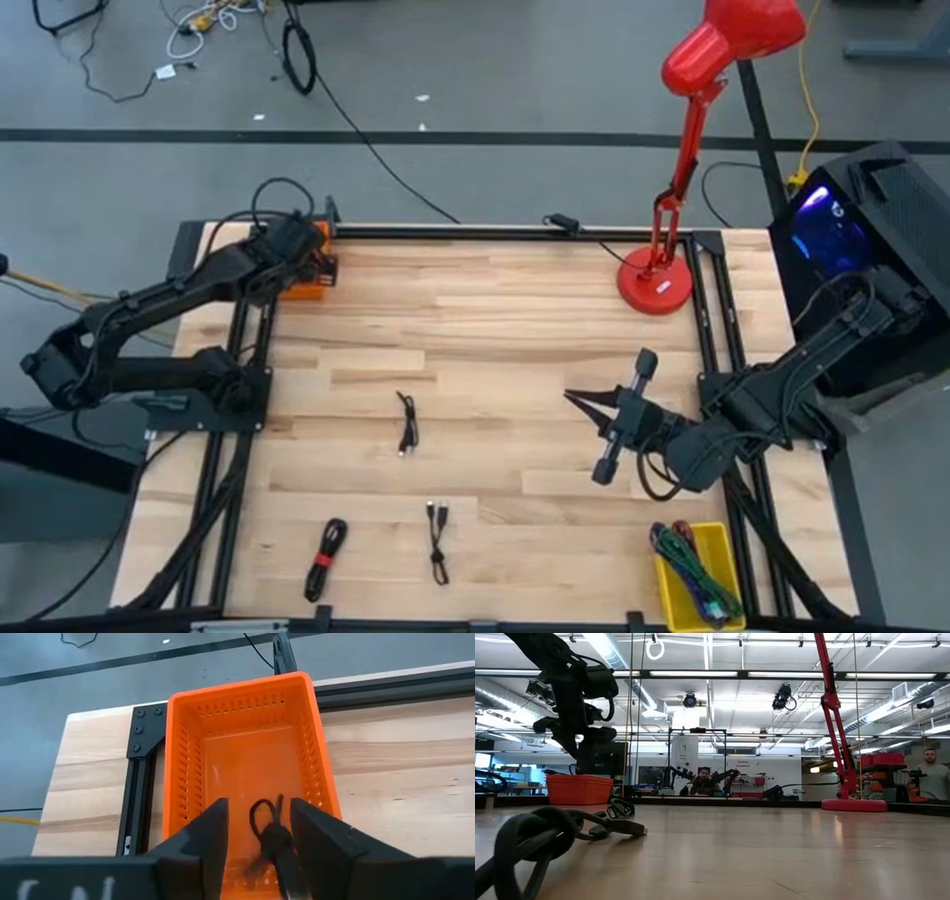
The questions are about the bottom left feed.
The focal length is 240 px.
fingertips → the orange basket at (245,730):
5.3 inches
